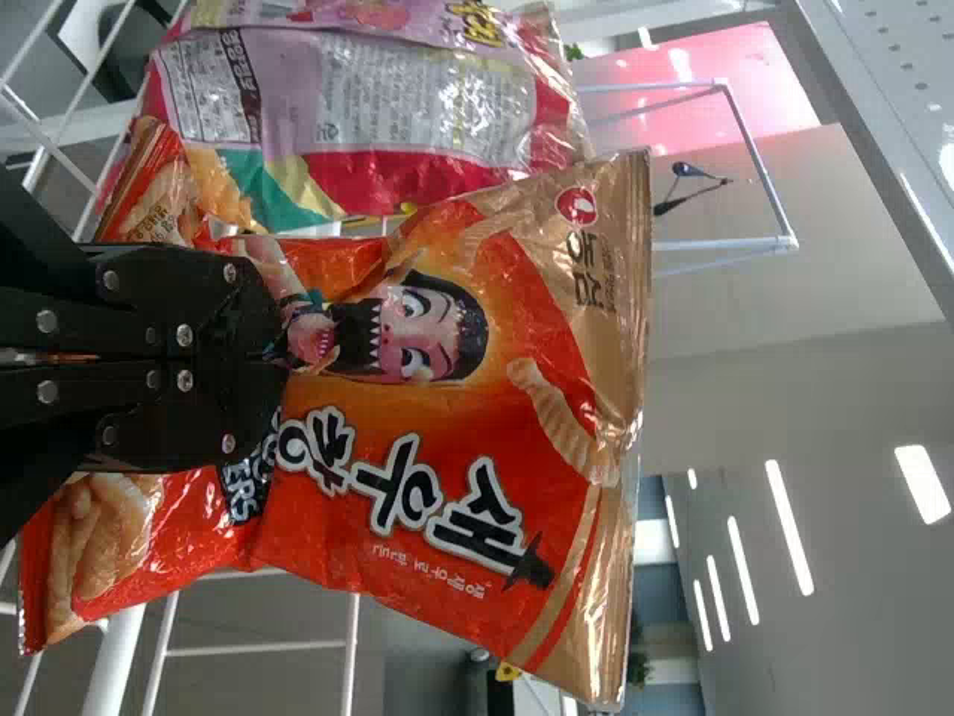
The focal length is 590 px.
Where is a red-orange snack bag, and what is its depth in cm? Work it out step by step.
Position in the image: (449, 485)
Edges: (279, 429), (637, 429)
Size in pixels = 637 - 279 = 358 px
Actual size ≈ 10.6 cm
Distance from the camera = focal length × actual size / size in pixels = 590 × 10.6 / 358 = 17.5 cm
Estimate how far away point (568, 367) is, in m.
0.15
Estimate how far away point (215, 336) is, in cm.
14.3
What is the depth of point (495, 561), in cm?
16.2
